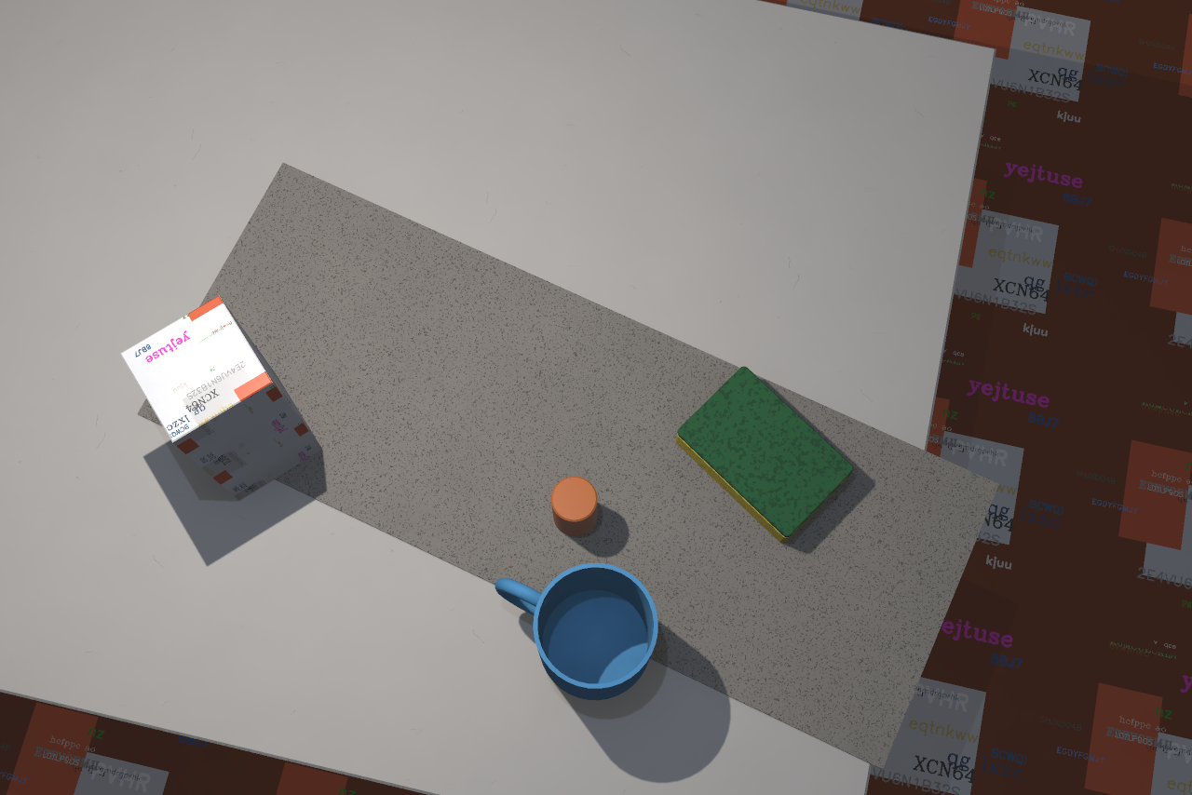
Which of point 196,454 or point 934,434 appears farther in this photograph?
point 934,434

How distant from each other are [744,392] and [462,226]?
264 mm

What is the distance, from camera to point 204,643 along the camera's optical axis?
42.33 inches

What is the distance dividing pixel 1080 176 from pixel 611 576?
127.1 cm

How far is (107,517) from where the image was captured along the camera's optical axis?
3.610 ft

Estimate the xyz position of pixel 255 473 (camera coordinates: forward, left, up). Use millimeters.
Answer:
(1070, 249, -56)

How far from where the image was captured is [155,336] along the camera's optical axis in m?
0.945

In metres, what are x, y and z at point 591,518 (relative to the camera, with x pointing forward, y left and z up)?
(1.058, 0.003, -0.088)

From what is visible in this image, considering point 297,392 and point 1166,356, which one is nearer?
point 297,392

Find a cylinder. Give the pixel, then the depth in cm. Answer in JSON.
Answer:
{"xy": [575, 505], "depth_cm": 103.9}

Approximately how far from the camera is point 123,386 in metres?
1.128

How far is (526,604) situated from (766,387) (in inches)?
9.47

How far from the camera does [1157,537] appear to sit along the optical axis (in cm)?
187.5

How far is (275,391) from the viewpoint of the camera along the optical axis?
95.3 centimetres

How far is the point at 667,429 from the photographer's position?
111.8 cm

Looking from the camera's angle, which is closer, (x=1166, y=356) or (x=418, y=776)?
(x=418, y=776)

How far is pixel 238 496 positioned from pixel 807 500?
0.423 m

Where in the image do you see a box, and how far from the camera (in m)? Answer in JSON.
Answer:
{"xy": [221, 399], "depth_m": 0.933}

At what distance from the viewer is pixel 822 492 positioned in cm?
107.3
